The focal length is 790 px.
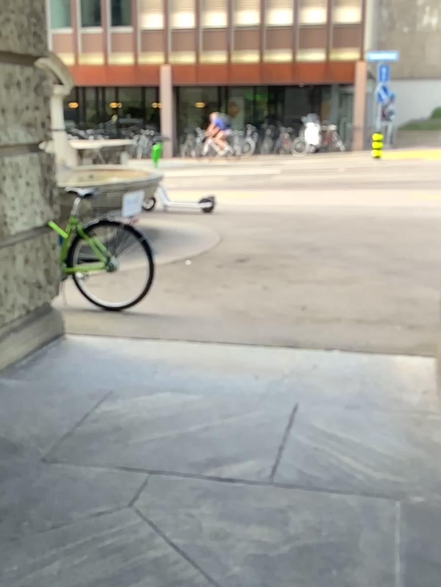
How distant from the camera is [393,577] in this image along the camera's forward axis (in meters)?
2.54

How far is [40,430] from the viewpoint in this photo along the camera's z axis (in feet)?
12.1

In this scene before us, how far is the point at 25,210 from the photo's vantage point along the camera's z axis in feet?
15.6

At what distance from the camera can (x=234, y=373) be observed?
4.56 meters

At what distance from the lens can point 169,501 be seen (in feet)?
9.95

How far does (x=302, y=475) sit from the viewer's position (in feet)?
10.7

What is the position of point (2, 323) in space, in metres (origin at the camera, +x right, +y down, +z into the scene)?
(-1.27, 0.18, 4.59)

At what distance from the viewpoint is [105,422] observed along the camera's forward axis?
380cm

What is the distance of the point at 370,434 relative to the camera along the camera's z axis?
12.1 feet

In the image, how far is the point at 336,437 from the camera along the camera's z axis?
143 inches
